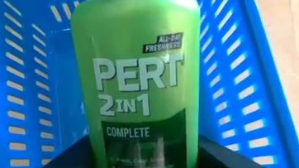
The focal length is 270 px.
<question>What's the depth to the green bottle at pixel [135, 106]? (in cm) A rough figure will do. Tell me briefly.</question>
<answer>Along the camera's viewing axis, the green bottle at pixel [135, 106] is 8 centimeters out.</answer>
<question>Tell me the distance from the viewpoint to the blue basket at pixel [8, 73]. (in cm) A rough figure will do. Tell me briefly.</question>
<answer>The distance between the lens and the blue basket at pixel [8, 73] is 12 centimeters.</answer>
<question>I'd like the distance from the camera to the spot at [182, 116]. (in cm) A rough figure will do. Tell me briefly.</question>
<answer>The spot at [182, 116] has a depth from the camera of 8 centimeters.</answer>
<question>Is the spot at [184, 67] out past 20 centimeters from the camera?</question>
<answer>nope</answer>
